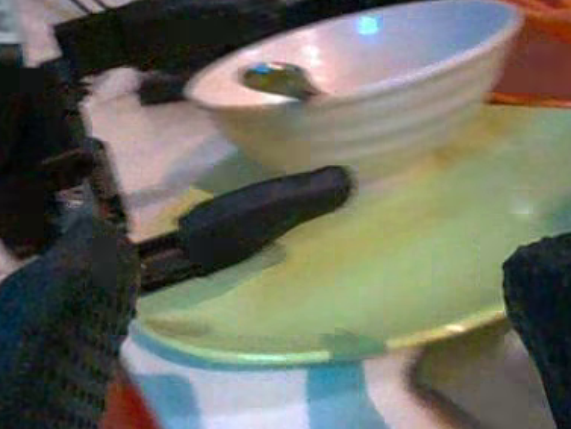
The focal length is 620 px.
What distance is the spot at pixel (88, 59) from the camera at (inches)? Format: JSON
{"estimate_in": 8.0}
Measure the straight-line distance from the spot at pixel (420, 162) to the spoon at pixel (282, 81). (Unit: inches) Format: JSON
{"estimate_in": 3.2}
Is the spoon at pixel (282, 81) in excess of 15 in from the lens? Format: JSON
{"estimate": false}
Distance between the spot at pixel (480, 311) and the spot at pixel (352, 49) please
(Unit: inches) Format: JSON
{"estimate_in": 8.0}
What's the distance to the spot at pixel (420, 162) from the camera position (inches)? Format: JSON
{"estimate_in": 10.7}
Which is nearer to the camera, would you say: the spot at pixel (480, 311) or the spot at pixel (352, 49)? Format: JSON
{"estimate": "spot at pixel (480, 311)"}
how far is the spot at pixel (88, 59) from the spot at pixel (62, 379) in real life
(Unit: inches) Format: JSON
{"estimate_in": 6.2}
